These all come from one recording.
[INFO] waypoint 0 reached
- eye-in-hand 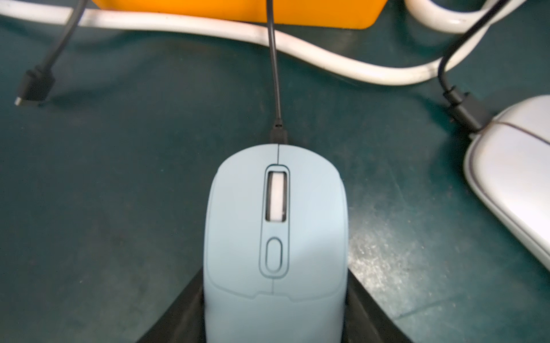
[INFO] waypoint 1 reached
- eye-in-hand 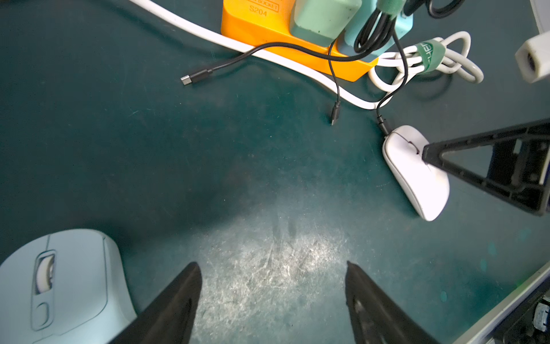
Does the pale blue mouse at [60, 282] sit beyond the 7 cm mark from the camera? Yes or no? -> Yes.
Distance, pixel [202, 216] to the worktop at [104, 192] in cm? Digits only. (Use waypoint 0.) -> 5.6
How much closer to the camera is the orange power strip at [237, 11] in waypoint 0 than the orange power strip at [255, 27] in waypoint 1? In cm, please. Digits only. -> 6.8
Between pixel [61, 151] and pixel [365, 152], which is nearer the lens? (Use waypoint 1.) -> pixel [61, 151]
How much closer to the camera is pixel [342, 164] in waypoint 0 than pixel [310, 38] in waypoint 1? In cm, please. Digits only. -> 7.2
